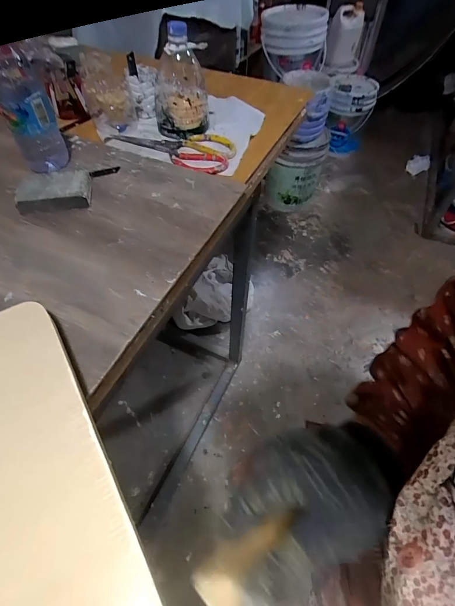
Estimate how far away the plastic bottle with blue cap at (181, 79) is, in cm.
60.1
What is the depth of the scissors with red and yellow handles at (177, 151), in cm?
61.6
